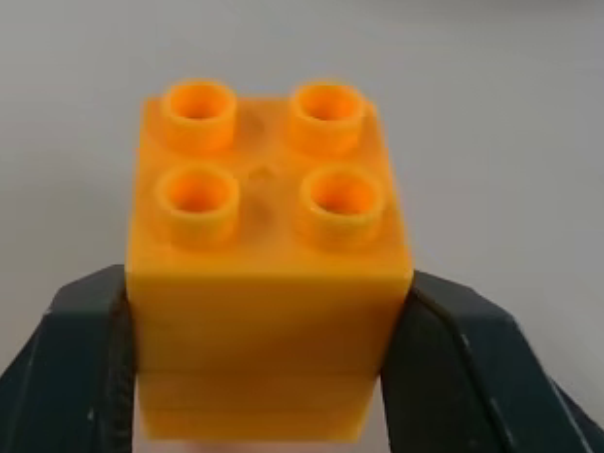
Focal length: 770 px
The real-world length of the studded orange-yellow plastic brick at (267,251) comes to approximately 0.048 metres.
